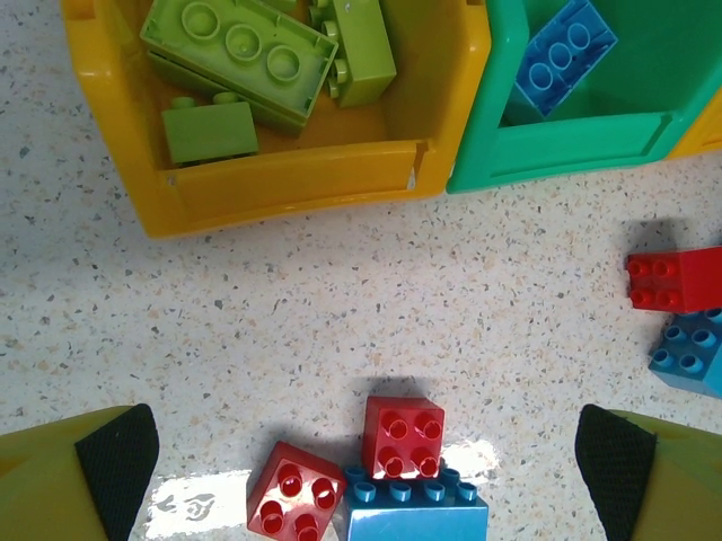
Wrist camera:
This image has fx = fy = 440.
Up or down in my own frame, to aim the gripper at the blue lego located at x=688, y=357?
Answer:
Down.
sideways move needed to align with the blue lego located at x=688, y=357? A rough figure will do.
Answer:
Right 17 centimeters.
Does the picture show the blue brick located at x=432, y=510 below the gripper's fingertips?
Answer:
Yes.
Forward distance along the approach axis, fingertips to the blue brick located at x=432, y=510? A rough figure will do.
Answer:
About 5 centimeters.
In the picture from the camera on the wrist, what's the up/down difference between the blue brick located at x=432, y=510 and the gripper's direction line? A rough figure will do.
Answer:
Down 10 centimeters.
